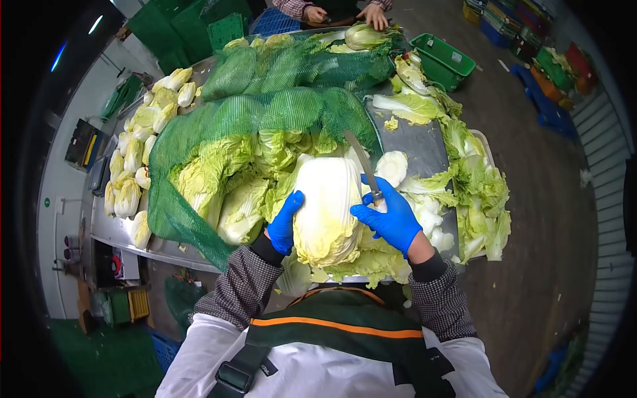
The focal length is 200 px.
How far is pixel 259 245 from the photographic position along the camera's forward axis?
14.27 inches

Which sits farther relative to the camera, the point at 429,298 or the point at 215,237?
the point at 215,237

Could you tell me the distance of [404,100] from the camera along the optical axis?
58.4cm

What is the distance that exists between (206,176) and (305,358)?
17.00 inches

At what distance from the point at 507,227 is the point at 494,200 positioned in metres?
0.23

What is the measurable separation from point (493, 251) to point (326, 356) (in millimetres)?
809

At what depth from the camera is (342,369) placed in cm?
17.4

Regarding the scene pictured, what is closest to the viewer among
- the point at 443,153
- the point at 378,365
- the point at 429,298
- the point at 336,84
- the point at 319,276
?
the point at 378,365

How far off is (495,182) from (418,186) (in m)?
0.39

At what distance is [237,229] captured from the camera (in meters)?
0.48

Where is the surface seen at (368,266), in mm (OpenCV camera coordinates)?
(89, 143, 471)

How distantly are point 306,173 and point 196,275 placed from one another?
187.1 centimetres

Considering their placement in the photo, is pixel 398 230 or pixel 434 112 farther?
pixel 434 112

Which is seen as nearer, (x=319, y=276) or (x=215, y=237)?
(x=215, y=237)

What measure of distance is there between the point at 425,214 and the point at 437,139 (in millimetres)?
267

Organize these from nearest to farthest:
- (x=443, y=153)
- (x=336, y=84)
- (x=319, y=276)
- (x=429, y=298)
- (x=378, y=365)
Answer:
(x=378, y=365) < (x=429, y=298) < (x=319, y=276) < (x=443, y=153) < (x=336, y=84)

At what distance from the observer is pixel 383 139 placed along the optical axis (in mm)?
600

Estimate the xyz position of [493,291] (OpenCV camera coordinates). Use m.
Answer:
(1.119, 0.582, 0.973)

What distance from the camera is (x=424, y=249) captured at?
273mm

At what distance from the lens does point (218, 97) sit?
0.57m

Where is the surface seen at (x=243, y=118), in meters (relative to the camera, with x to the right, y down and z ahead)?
(-0.212, -0.215, 0.426)

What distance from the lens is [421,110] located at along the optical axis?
0.59m

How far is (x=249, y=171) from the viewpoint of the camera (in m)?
0.54
